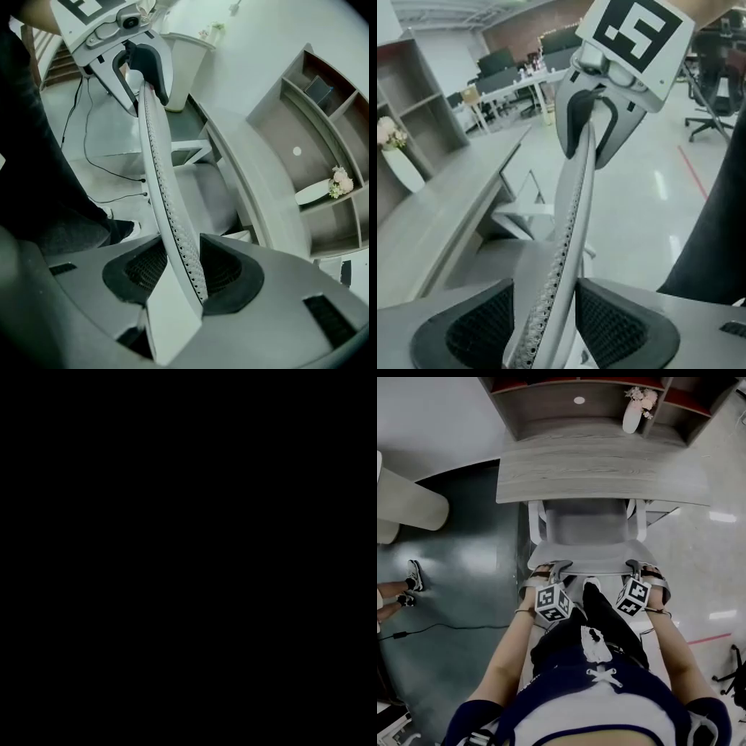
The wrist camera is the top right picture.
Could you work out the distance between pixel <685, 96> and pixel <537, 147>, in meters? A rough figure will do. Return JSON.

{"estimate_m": 2.6}

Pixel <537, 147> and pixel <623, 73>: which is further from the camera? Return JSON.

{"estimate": "pixel <537, 147>"}

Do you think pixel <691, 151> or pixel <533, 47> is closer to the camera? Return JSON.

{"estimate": "pixel <691, 151>"}

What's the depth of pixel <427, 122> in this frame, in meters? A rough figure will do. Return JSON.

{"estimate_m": 0.7}

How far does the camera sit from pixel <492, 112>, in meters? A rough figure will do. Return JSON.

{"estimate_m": 3.4}

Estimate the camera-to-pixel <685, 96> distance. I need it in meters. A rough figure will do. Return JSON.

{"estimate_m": 2.5}

